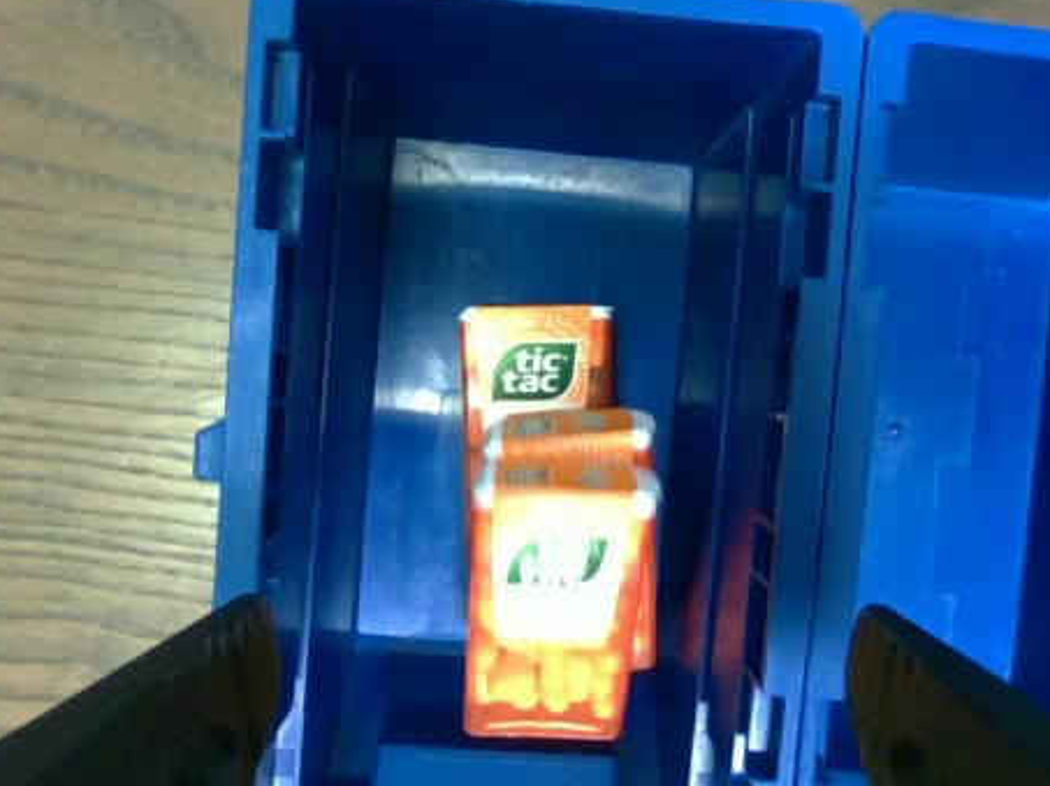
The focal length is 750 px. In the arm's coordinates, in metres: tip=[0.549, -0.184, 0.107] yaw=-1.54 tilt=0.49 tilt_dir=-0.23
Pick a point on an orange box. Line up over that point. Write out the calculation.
Orange box: pixel (566, 515)
Spot straight below the gripper: (529, 550)
Gap right in the picture ~ 0.007 m
Gap up in the picture ~ 0.007 m
Picture right, in the arm's axes = (cos(yaw), sin(yaw)) = (cos(-1.54), sin(-1.54)) = (0.031, -1.000)
Picture up, in the arm's axes = (-sin(yaw), cos(yaw)) = (1.000, 0.031)
Move = gap right * picture right + gap up * picture up = 0.007 * (0.031, -1.000) + 0.007 * (1.000, 0.031) = (0.007, -0.007) m
Target = tip + move = (0.549, -0.184) + (0.007, -0.007) = (0.556, -0.191) m
Length of the move = sqrt(0.007**2 + (-0.007)**2) = 0.010 m
Lined up to begin with (within 0.02 m)? 0.010 < 0.02, so yes
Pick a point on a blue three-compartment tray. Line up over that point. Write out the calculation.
Blue three-compartment tray: pixel (930, 233)
Spot straight below the gripper: (529, 550)
Gap right in the picture ~ 0.109 m
Gap up in the picture ~ 0.075 m
Picture right, in the arm's axes = (cos(yaw), sin(yaw)) = (cos(-1.54), sin(-1.54)) = (0.031, -1.000)
Picture up, in the arm's axes = (-sin(yaw), cos(yaw)) = (1.000, 0.031)
Move = gap right * picture right + gap up * picture up = 0.109 * (0.031, -1.000) + 0.075 * (1.000, 0.031) = (0.078, -0.107) m
Target = tip + move = (0.549, -0.184) + (0.078, -0.107) = (0.627, -0.291) m
Length of the move = sqrt(0.078**2 + (-0.107)**2) = 0.132 m
Lined up to begin with (within 0.02 m)? 0.132 >= 0.02, so no
